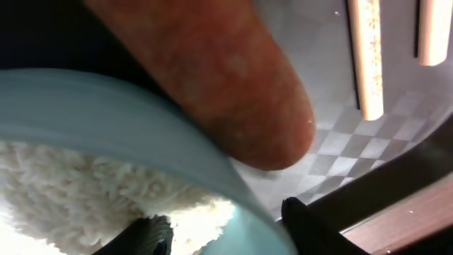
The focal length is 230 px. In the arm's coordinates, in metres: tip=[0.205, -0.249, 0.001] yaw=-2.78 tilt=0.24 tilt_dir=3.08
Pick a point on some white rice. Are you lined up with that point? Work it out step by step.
White rice: at (76, 195)
Going straight down, the gripper lands at: (225, 209)
Error right in the image ≈ -0.047 m
Error up in the image ≈ 0.025 m
Image right, in the arm's axes = (cos(yaw), sin(yaw)) = (cos(-2.78), sin(-2.78)) = (-0.935, -0.354)
Image up, in the arm's axes = (-sin(yaw), cos(yaw)) = (0.354, -0.935)
Move = error right × image right + error up × image up = -0.047 × (-0.935, -0.354) + 0.025 × (0.354, -0.935) = (0.053, -0.007) m
Target = tip + move = (0.205, -0.249) + (0.053, -0.007) = (0.258, -0.256) m
Length of the move = √(0.053² + (-0.007)²) = 0.053 m
Lined up (within 0.02 m)? 0.053 ≥ 0.02, so no
